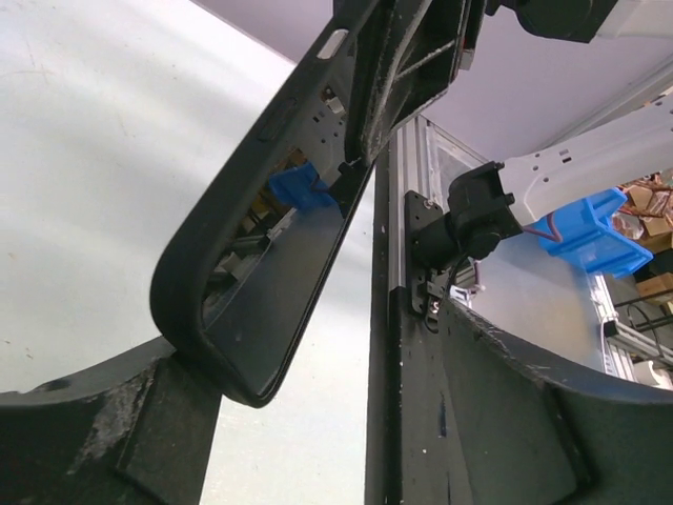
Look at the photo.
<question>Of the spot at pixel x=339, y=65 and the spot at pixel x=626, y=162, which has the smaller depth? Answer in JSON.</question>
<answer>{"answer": "spot at pixel x=339, y=65"}</answer>
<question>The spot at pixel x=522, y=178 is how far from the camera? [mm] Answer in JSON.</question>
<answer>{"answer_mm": 442}</answer>
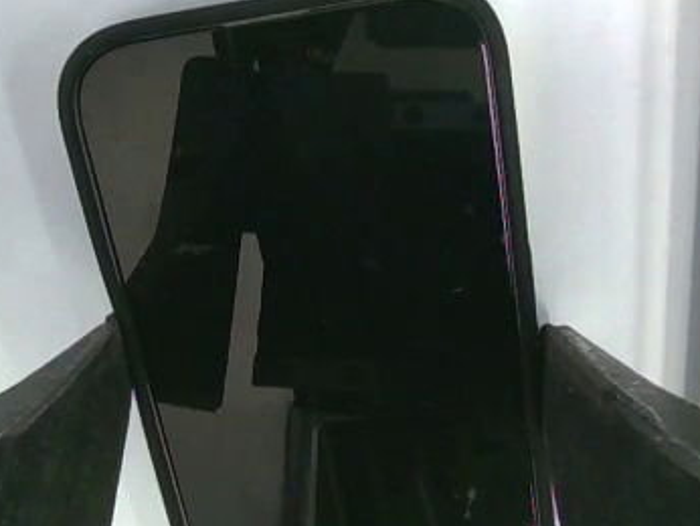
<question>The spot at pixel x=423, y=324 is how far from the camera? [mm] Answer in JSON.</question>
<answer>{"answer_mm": 142}</answer>
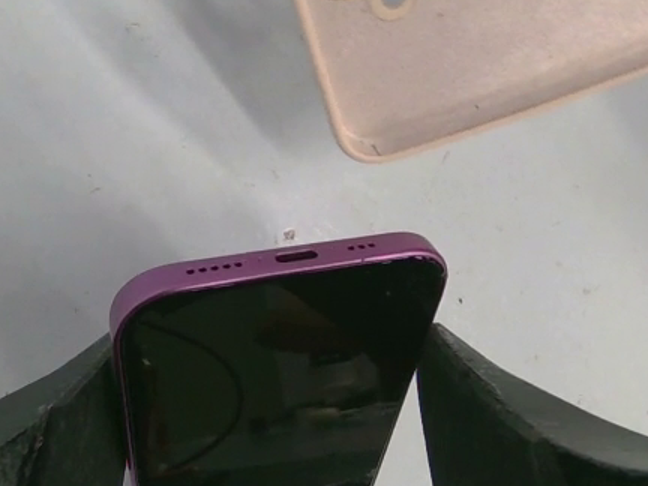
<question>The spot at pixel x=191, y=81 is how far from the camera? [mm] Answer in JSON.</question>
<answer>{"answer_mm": 194}</answer>
